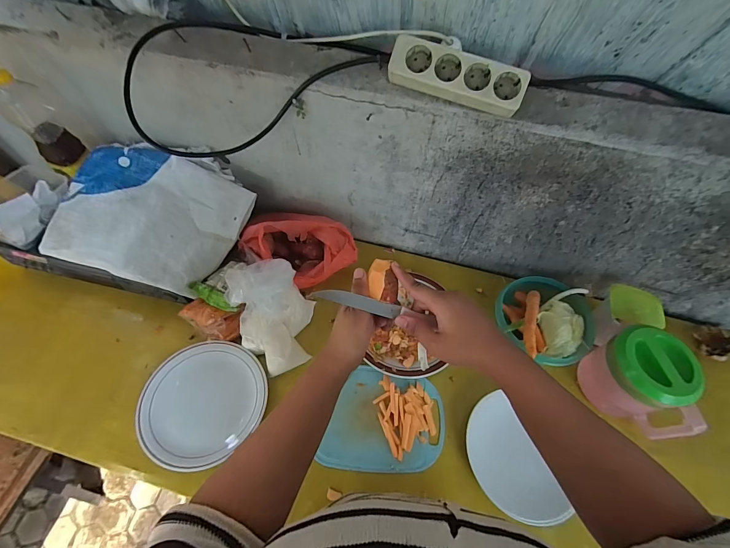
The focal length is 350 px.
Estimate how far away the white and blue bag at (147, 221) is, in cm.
71.5
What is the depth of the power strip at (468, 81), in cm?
51.5
